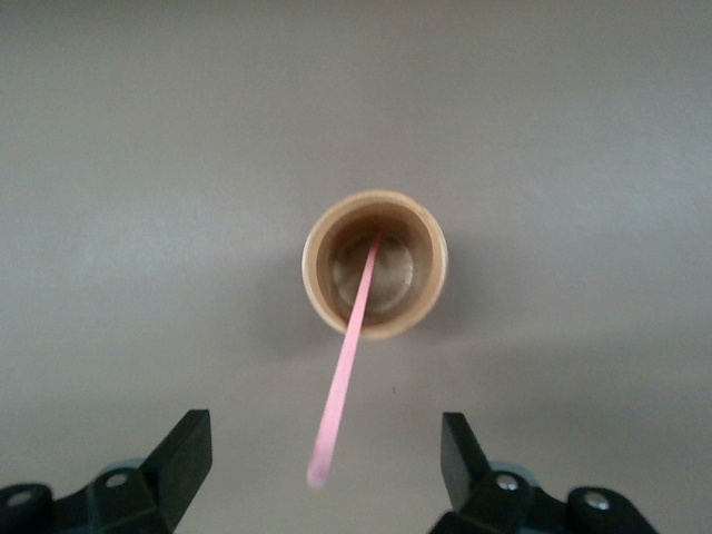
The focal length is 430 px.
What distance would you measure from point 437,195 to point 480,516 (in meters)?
0.30

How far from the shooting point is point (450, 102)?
14.46 inches

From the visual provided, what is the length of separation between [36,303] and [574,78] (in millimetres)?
505

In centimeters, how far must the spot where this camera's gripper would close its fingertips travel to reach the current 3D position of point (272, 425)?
22.0

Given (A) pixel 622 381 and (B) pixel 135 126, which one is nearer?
(A) pixel 622 381

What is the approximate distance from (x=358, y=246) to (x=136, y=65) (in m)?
0.26

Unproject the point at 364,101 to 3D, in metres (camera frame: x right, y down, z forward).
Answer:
(0.005, -0.144, 0.370)

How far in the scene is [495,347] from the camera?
35.8 cm

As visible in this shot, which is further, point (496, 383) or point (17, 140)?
point (17, 140)

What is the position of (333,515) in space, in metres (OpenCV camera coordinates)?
(-0.021, 0.206, 0.357)

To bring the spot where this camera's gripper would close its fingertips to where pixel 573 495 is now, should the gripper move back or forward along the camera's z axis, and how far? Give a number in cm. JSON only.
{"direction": "back", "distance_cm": 6.3}

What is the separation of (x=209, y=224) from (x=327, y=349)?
14.8 cm

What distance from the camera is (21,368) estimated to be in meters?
0.37

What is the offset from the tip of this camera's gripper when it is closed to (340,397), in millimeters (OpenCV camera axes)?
(3, -4, 21)

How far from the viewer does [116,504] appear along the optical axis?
99mm

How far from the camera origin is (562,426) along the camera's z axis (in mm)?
353

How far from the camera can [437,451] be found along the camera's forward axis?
14.01 inches

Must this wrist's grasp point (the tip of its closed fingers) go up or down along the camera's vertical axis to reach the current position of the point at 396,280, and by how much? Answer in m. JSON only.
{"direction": "up", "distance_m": 0.050}

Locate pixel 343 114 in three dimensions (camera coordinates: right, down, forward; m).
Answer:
(-0.013, -0.133, 0.370)

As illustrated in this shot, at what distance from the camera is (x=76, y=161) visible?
377 mm

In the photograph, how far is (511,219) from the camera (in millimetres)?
361

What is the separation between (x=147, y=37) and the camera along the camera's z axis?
379mm

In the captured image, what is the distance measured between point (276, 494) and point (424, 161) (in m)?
0.31

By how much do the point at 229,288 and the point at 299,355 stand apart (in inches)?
3.25
